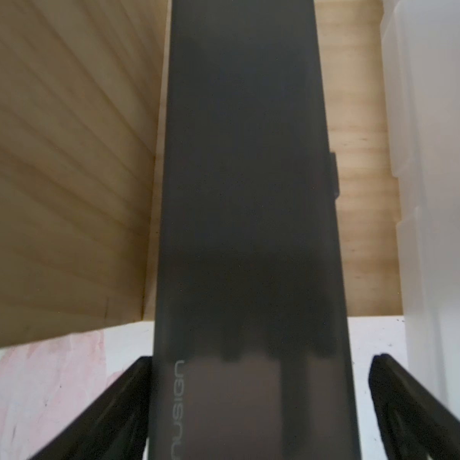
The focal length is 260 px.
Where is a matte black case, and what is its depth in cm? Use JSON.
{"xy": [252, 380], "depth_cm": 8.5}
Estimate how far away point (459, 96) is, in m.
0.106
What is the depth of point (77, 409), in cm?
16.8
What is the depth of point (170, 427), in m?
0.083
